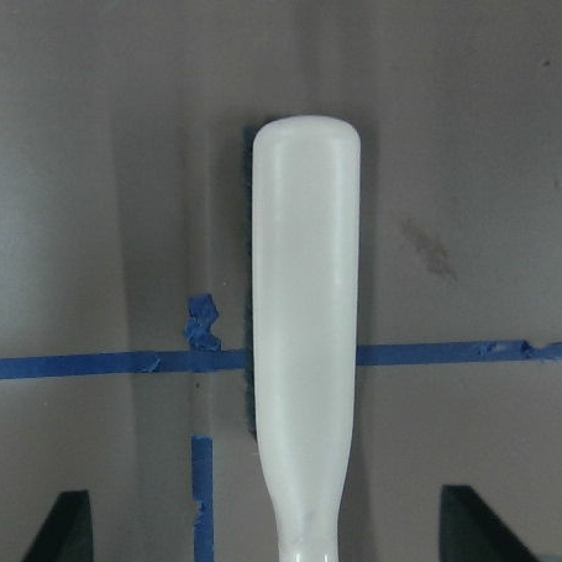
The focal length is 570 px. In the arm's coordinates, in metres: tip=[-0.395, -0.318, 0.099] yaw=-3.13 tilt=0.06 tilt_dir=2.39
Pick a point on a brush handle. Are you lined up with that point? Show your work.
Brush handle: at (305, 166)
Going straight down, the gripper lands at: (234, 385)
Offset right in the picture: about 0.022 m
Offset up in the picture: about 0.096 m
Picture right, in the arm's axes = (cos(yaw), sin(yaw)) = (cos(-3.13), sin(-3.13)) = (-1.000, -0.012)
Picture up, in the arm's axes = (-sin(yaw), cos(yaw)) = (0.012, -1.000)
Move = offset right * picture right + offset up * picture up = 0.022 * (-1.000, -0.012) + 0.096 * (0.012, -1.000) = (-0.021, -0.096) m
Target = tip + move = (-0.395, -0.318) + (-0.021, -0.096) = (-0.416, -0.414) m
Distance to move = sqrt((-0.021)^2 + (-0.096)^2) = 0.098 m
Lined up (within 0.02 m)? 0.098 >= 0.02, so no
